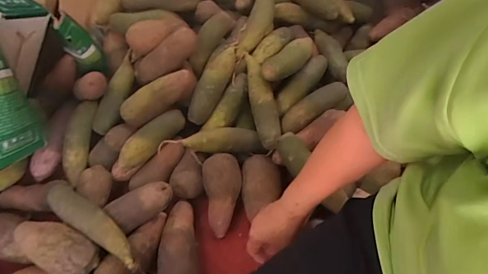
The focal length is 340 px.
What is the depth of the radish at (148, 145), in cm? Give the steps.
Opposite edges: (112, 175), (180, 111)
Actual span ~ 20.3 cm
Apparent span = sqrt((180 - 112)**2 + (175 - 111)**2) = 93 px
Depth = focal length * actual span / apparent span = 340 * 20.3 / 93 = 74.2 cm
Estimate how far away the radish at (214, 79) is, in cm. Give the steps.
Opposite edges: (233, 42), (192, 123)
Actual span ~ 20.3 cm
Apparent span = sqrt((233 - 192)**2 + (123 - 42)**2) = 91 px
Depth = focal length * actual span / apparent span = 340 * 20.3 / 91 = 75.8 cm
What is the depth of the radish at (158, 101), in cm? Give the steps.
Opposite edges: (122, 118), (194, 75)
Actual span ~ 18.4 cm
Apparent span = sqrt((194 - 122)**2 + (118 - 75)**2) = 84 px
Depth = focal length * actual span / apparent span = 340 * 18.4 / 84 = 74.5 cm
